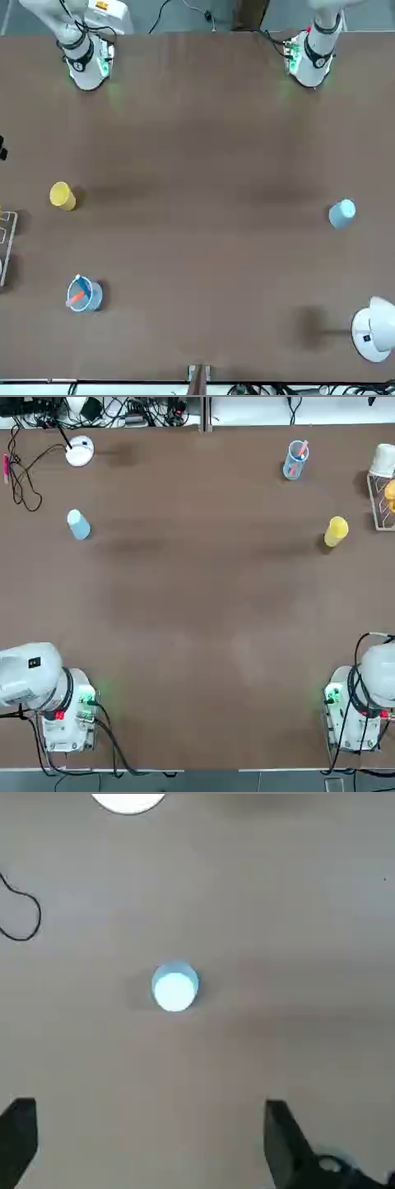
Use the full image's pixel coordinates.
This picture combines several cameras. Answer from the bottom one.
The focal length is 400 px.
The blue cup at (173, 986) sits 40.5 centimetres from the gripper's fingertips.
